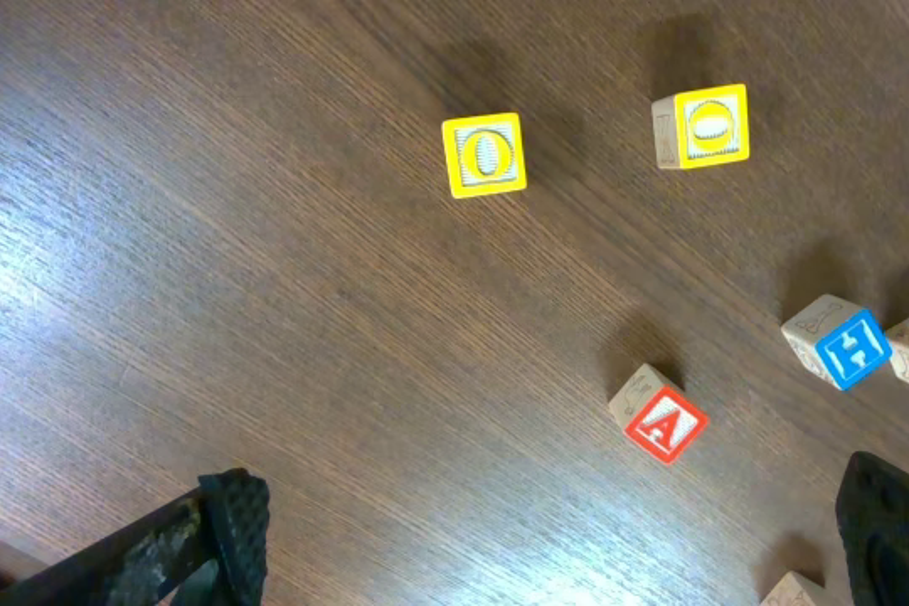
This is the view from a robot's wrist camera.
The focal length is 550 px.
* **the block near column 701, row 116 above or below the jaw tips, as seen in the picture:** Above
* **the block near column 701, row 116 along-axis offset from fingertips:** 16.1 centimetres
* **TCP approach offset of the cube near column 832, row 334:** 14.8 centimetres
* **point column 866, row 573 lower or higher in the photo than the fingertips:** Lower
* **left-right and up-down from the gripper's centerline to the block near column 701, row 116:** 6.7 centimetres right, 4.3 centimetres up
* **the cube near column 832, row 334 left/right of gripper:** Right
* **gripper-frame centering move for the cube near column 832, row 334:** 13.7 centimetres right, 5.0 centimetres down
